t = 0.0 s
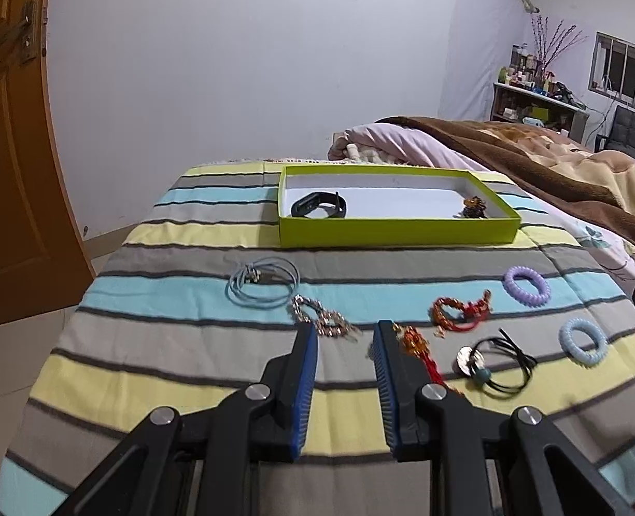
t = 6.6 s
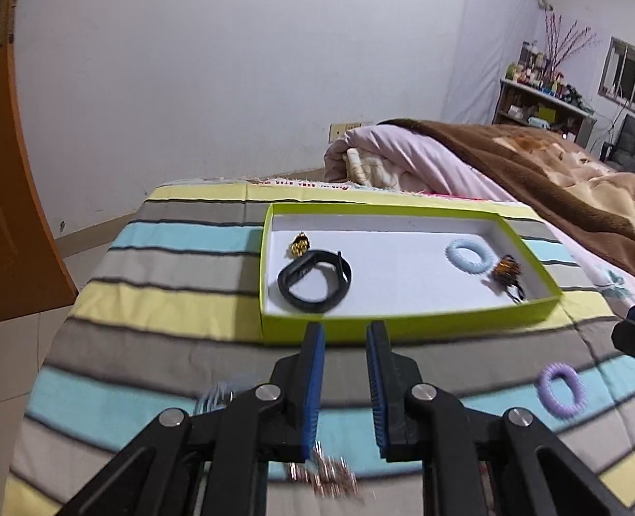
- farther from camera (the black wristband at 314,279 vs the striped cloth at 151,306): the black wristband
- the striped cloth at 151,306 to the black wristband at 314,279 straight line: 146 millimetres
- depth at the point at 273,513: 136 millimetres
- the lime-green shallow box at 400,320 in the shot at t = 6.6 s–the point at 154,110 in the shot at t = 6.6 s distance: 1123 millimetres
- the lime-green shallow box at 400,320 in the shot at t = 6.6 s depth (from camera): 219 millimetres
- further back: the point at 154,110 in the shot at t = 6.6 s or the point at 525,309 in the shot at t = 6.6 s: the point at 154,110 in the shot at t = 6.6 s
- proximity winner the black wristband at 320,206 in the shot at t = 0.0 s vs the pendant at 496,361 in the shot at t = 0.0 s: the pendant
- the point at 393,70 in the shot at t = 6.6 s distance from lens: 1347 millimetres
